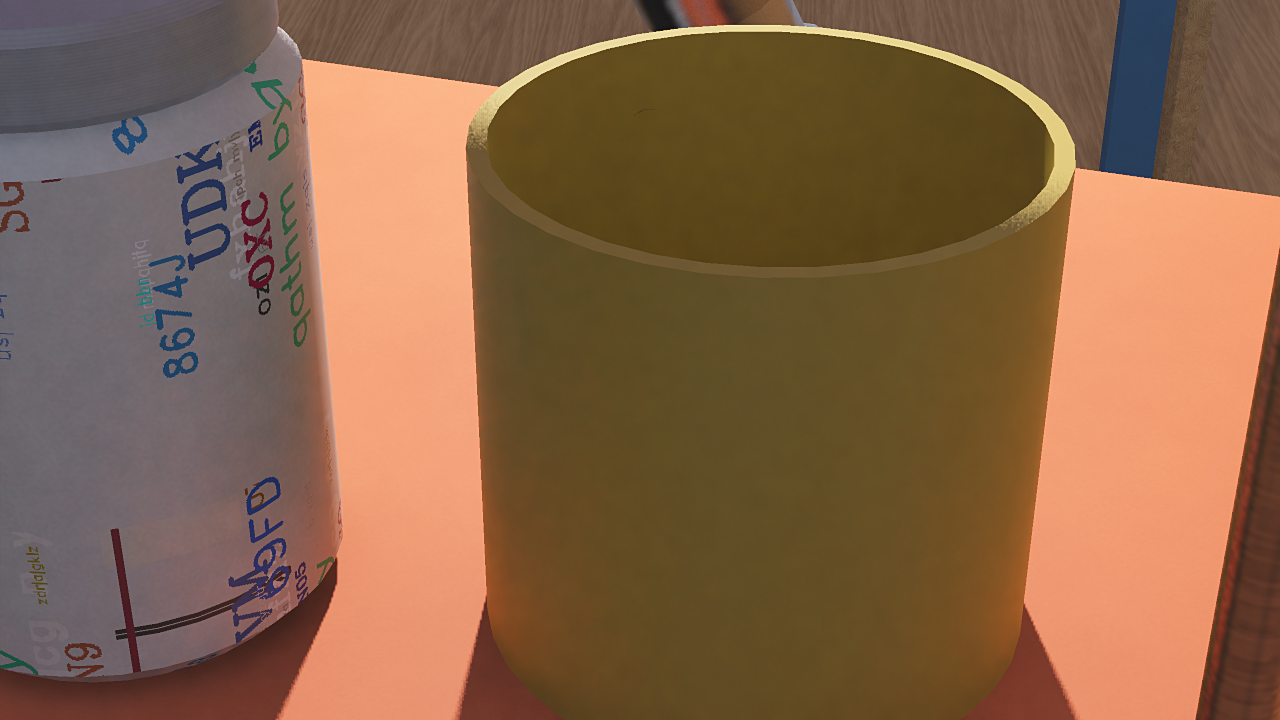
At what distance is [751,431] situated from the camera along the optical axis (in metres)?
0.282

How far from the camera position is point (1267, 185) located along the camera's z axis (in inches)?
130.84

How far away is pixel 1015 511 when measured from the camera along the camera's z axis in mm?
313

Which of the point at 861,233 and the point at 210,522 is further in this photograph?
the point at 861,233

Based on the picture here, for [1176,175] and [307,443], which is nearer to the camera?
[307,443]

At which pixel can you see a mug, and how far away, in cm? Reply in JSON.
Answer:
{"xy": [762, 404], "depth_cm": 27.9}

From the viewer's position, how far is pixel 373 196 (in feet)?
1.594

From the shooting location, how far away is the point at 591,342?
11.17 inches

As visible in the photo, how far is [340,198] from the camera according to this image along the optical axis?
48.5 centimetres

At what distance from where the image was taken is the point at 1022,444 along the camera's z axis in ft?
1.005

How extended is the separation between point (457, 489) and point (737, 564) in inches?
3.88

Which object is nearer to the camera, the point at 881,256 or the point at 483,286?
the point at 483,286

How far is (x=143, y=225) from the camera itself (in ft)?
0.946

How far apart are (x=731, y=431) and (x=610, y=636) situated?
4.4 centimetres

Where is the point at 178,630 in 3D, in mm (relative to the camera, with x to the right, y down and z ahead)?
(-73, 43, 323)

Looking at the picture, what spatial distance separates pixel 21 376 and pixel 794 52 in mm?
137

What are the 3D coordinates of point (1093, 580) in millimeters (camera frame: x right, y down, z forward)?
(79, 38, 355)

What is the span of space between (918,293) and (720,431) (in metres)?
0.033
